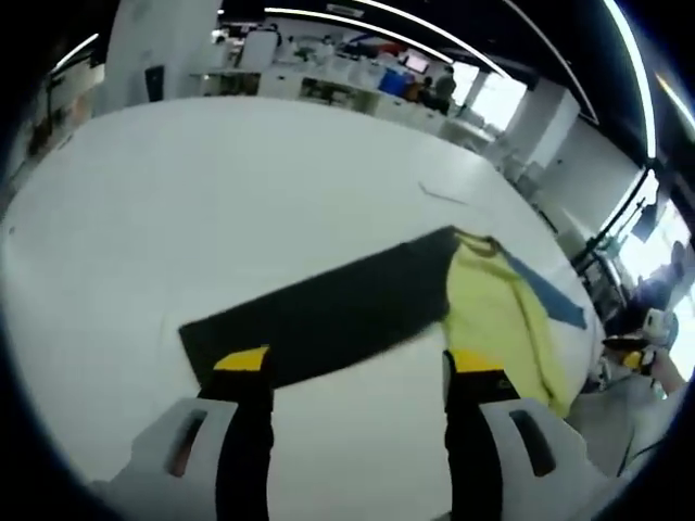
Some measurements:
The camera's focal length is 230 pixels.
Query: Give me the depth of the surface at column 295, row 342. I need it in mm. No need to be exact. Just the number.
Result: 209
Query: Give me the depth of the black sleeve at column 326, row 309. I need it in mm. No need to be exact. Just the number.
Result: 244
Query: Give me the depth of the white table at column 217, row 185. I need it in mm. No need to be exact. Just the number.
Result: 324
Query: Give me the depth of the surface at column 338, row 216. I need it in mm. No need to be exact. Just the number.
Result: 358
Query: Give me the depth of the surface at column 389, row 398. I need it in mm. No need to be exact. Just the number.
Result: 199
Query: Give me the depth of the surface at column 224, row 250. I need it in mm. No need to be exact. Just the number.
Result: 252
